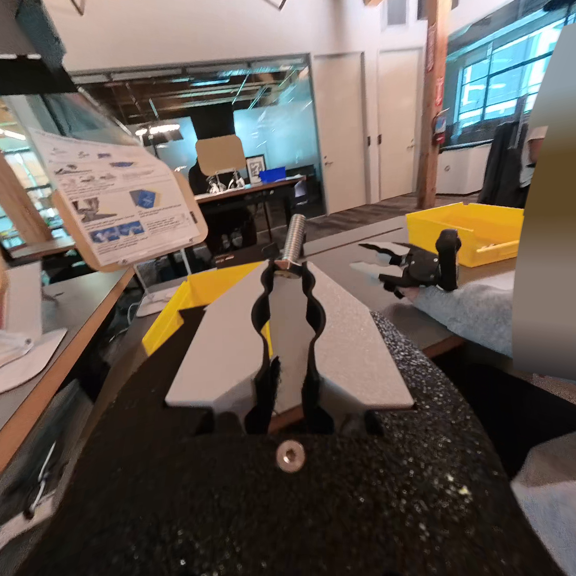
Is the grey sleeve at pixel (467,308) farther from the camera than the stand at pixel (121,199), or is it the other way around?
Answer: stand
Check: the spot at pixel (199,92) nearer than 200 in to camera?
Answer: Yep.
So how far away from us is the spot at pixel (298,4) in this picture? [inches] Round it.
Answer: 134
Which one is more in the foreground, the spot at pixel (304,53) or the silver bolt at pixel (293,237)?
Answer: silver bolt at pixel (293,237)
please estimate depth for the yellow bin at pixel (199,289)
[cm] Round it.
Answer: 66
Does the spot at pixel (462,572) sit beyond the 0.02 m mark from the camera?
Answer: Yep.
